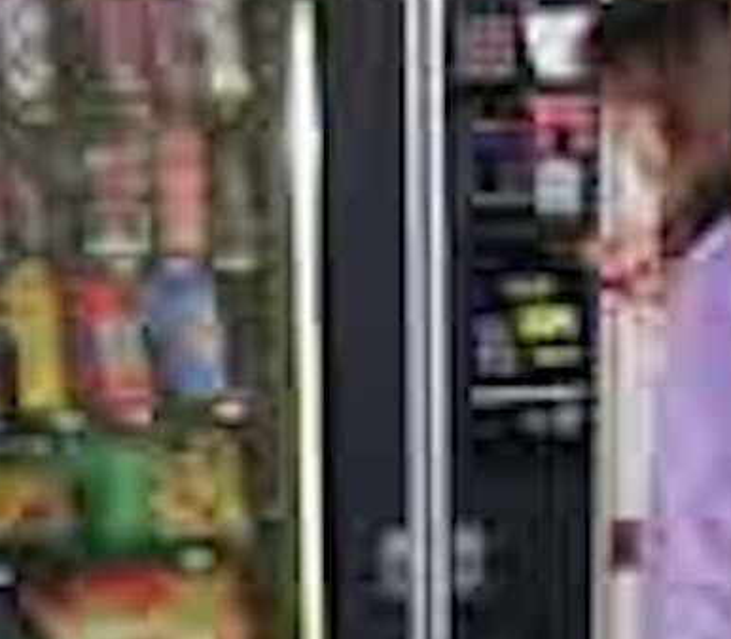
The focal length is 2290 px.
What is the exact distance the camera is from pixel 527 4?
2844 mm

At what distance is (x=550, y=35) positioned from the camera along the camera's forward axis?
285 cm

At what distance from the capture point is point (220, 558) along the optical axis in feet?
10.3

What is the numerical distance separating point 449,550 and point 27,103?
30.4 inches

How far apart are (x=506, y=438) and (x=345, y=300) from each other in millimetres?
277

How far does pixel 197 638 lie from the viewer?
3138 millimetres

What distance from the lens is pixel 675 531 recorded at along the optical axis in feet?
7.29

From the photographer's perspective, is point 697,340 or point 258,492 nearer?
point 697,340

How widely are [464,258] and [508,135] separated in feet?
0.53

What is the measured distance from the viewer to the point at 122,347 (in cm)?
301

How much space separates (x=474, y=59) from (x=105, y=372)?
2.12 feet

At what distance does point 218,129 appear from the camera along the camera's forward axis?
9.81 ft

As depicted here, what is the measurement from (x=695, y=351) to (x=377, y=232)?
0.68 metres

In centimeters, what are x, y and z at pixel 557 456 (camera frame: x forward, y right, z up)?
(291, 24, -17)

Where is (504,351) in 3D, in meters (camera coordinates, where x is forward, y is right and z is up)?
(2.86, 0.17, -0.04)

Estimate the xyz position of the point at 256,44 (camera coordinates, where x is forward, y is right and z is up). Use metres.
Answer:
(2.94, -0.14, 0.35)

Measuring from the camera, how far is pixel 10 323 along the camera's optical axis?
297 centimetres

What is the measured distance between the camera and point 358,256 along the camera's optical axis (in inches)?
110

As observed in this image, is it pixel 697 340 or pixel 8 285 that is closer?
pixel 697 340

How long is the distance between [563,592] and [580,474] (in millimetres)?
153
